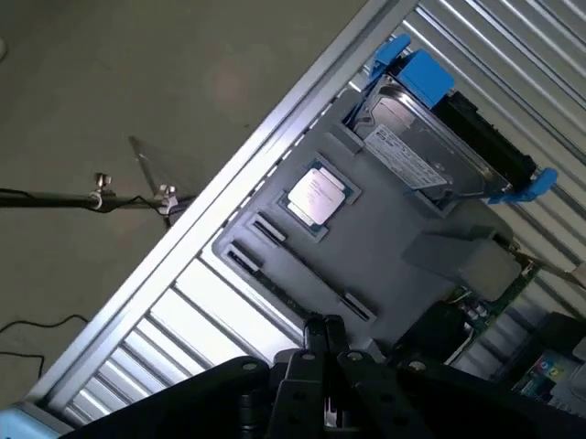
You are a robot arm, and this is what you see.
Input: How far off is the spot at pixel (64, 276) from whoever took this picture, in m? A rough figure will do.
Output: 1.19
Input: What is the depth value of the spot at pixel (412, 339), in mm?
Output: 307
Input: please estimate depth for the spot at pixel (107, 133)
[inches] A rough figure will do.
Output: 47
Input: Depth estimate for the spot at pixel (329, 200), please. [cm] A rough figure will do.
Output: 33
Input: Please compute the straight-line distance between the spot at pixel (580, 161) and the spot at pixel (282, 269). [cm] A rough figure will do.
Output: 31
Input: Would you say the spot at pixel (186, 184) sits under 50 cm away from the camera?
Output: no
